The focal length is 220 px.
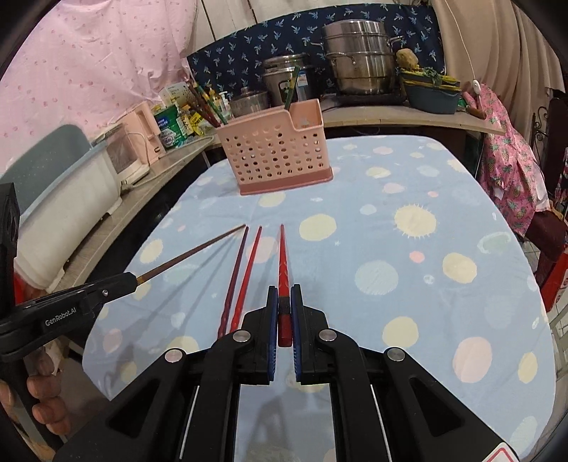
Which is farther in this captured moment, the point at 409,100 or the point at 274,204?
the point at 409,100

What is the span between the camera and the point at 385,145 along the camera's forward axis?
45.8cm

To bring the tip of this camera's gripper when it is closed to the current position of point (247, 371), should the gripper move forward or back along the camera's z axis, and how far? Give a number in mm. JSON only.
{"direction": "back", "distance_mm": 68}

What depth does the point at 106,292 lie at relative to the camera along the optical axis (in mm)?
128

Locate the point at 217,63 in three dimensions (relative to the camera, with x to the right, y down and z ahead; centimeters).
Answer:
(-40.2, -103.1, 94.5)

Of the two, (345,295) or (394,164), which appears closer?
(345,295)

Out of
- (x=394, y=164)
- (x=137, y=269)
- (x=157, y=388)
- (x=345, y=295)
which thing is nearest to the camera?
(x=157, y=388)

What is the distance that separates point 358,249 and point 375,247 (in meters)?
0.02

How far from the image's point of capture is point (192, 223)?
404 millimetres

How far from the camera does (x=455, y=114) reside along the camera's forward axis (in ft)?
1.75

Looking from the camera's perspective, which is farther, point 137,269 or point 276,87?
point 276,87

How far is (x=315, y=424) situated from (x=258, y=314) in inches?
5.18

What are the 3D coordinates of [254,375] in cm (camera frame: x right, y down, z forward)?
(-1.0, 4.4, 6.1)

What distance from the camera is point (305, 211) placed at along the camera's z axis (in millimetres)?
337

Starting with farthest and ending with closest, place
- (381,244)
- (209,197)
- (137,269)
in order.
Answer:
(209,197) > (137,269) > (381,244)

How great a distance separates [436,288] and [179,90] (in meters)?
1.42

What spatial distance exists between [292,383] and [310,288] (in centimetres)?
10.6

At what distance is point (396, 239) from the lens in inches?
9.85

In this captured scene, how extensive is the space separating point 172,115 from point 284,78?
19.93 inches

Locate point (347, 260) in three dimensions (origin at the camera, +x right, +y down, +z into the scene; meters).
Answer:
(0.073, 0.025, 0.250)

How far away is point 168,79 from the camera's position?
2.870ft

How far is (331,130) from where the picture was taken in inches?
24.15

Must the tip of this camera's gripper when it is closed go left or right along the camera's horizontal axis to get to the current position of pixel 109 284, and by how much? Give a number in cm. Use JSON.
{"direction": "left", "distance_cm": 14.4}

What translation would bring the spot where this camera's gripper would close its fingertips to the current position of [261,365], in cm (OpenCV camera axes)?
(-0.9, 0.5, -6.6)

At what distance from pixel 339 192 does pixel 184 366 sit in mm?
341

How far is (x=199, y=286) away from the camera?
27.9 centimetres

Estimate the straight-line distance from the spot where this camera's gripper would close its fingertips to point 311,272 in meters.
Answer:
0.13
